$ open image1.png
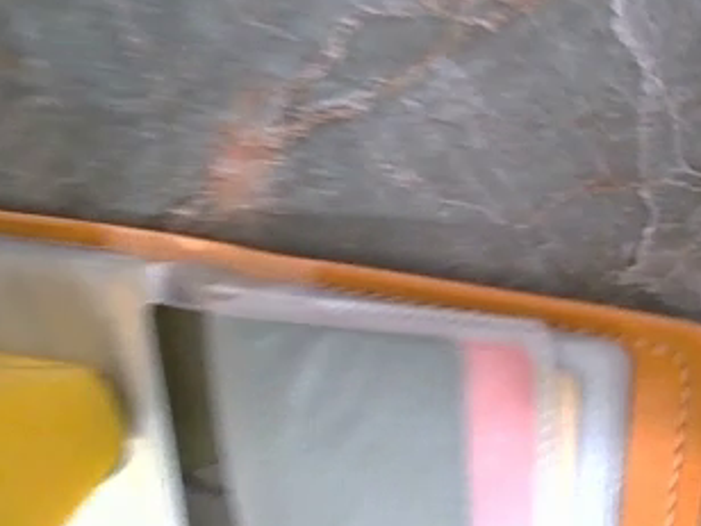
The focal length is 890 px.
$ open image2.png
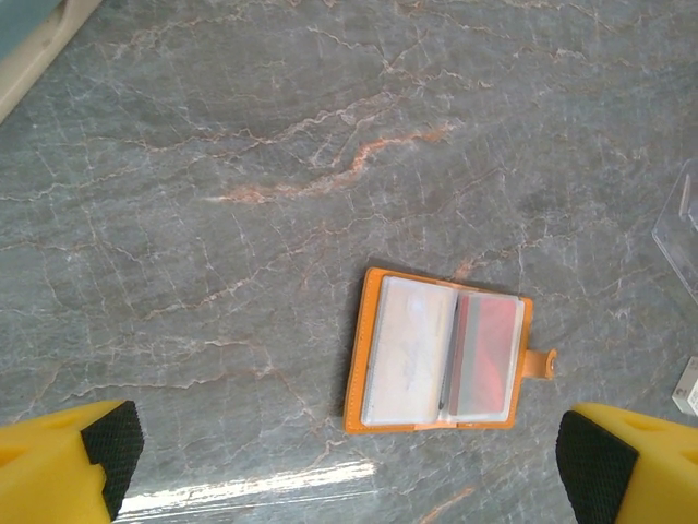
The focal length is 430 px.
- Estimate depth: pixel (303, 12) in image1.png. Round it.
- 13 centimeters
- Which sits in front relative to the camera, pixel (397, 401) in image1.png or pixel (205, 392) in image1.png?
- pixel (397, 401) in image1.png
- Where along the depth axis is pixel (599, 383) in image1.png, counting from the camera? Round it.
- 11 centimeters
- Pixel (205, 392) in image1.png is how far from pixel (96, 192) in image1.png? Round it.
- 4 centimeters
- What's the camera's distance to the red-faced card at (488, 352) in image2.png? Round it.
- 32 centimeters
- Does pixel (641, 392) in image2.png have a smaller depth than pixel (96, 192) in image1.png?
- no
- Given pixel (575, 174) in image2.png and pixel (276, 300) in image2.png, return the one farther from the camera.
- pixel (575, 174) in image2.png
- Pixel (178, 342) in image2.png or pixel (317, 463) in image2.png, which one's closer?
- pixel (178, 342) in image2.png
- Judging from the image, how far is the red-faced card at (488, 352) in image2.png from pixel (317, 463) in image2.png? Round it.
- 14 centimeters
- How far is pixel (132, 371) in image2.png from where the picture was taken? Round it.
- 22 centimeters
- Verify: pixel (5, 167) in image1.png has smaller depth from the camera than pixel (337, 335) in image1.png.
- no
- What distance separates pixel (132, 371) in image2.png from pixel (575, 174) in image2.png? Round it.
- 37 centimeters
